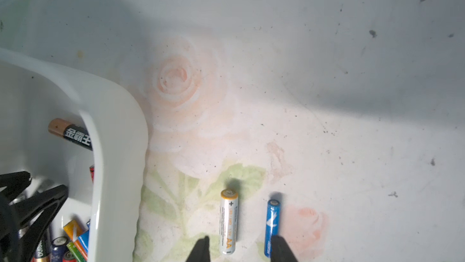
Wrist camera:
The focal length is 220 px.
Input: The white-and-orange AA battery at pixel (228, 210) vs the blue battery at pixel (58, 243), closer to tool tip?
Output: The white-and-orange AA battery
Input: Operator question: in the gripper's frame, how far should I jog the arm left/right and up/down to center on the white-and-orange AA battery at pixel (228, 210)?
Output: 0.2 inches to the left / 1.8 inches down
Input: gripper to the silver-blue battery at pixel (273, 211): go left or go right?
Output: Right
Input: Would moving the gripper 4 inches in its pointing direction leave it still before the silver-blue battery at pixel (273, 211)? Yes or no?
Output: No
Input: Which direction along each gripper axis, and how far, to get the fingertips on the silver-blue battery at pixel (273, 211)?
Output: 1.2 inches to the right / 1.8 inches down / 2.3 inches forward
